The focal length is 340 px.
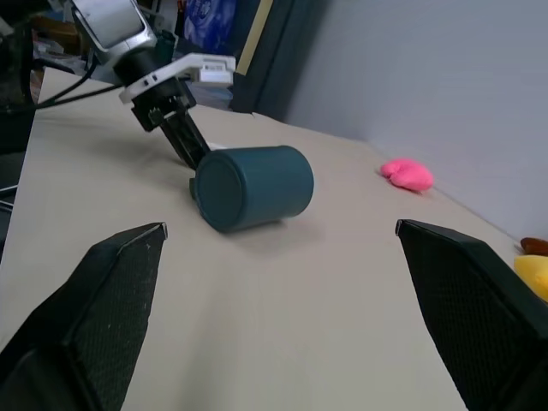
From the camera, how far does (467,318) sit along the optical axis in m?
0.07

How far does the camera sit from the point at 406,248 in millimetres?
98

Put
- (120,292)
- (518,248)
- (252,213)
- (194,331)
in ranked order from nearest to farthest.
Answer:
(120,292)
(194,331)
(252,213)
(518,248)

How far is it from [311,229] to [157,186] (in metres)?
0.16

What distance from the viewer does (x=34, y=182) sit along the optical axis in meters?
0.27

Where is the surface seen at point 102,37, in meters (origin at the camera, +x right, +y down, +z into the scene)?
(-0.138, -0.138, 0.278)

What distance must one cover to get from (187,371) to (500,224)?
696 mm

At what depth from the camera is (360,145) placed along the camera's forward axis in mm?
896

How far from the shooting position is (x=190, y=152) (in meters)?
0.34

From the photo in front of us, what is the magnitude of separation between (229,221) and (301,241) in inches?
3.42

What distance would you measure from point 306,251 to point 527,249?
0.43m

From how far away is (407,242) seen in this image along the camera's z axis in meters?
0.10

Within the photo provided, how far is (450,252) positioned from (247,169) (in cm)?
21.3

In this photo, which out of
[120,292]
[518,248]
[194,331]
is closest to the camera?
[120,292]

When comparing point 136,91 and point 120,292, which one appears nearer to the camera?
point 120,292

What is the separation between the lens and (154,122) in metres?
0.31

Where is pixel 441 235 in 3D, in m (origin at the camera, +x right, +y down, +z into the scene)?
(0.041, 0.007, 0.079)

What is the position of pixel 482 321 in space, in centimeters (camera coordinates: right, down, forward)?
(4.1, 2.3, 6.4)

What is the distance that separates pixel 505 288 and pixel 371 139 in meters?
0.90

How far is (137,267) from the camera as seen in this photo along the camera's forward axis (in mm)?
80

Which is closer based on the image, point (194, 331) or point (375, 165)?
point (194, 331)

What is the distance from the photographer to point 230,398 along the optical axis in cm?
16.6

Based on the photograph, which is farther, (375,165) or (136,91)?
(375,165)
